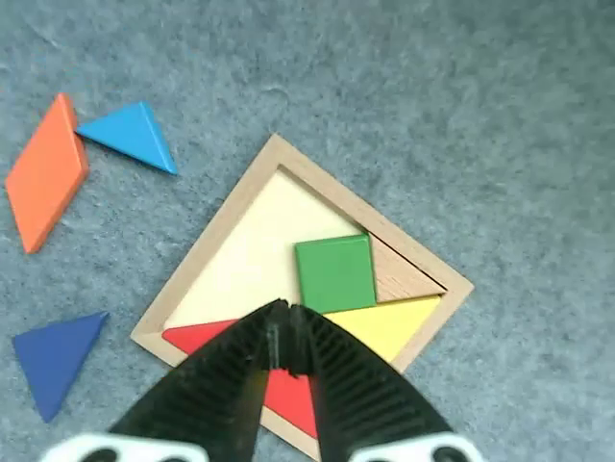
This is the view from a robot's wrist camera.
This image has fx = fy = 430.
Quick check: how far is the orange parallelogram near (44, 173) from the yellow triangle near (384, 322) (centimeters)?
My estimate is 17.2 cm.
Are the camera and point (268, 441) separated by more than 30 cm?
No.
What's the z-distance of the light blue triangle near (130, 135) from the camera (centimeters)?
Depth: 19.3 cm.
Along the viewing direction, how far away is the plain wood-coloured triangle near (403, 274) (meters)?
I'd estimate 0.207 m.
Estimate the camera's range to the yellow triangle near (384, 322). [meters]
Around 0.211 m.
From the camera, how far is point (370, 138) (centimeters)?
Around 20.4 cm.
